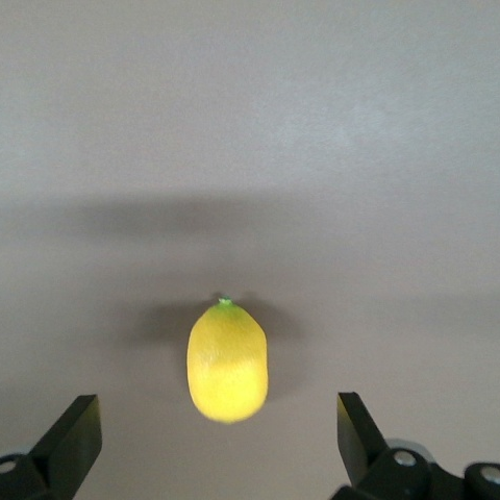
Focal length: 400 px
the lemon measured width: 0.055 meters
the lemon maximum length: 0.088 meters
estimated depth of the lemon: 0.267 meters
